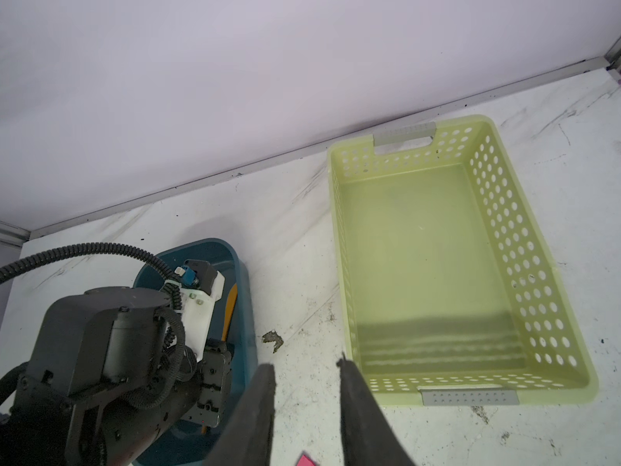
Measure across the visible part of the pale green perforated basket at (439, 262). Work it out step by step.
Actual span ≈ 29.7 cm
Edge pixels: (429, 122), (479, 406)
Span in pixels = √((479 - 429)² + (406 - 122)²) = 288 px
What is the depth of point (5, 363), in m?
0.457
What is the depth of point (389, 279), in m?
0.362
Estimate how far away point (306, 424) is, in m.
0.326
